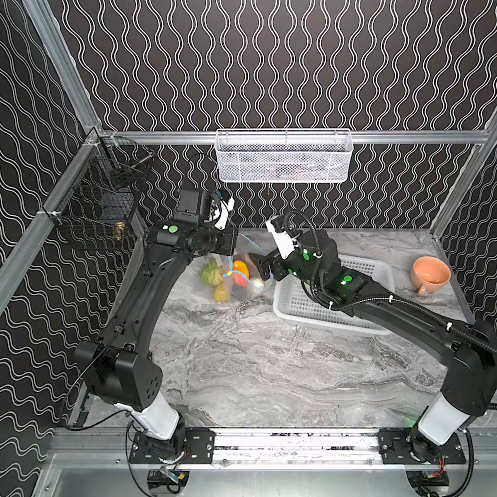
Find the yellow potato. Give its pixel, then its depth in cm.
(223, 292), 96.6 cm
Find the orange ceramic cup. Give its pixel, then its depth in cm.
(428, 273), 106.5 cm
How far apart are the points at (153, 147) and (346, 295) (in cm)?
80.7
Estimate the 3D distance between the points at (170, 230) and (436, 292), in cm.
90.0
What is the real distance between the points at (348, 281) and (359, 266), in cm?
44.8
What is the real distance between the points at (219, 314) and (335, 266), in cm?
51.9
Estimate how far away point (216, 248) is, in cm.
68.3
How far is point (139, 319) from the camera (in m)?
0.459
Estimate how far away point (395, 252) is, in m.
1.174
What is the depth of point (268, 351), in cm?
92.2
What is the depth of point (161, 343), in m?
0.934
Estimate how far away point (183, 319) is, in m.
0.981
